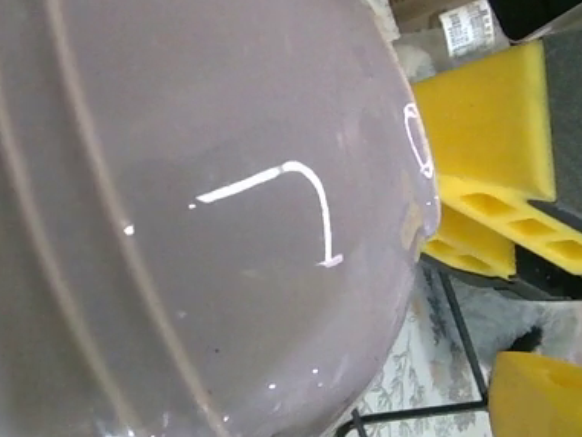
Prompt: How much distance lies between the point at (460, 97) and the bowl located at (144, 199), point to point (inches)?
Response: About 3.3 inches apart.

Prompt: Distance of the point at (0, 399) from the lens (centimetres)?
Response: About 6.1 centimetres from the camera.

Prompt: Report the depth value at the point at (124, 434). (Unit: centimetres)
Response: About 6.4 centimetres from the camera.

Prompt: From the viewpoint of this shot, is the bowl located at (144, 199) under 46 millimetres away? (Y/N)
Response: N

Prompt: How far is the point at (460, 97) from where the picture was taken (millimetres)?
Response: It's roughly 126 millimetres from the lens.

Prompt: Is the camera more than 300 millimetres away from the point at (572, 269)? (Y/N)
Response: N

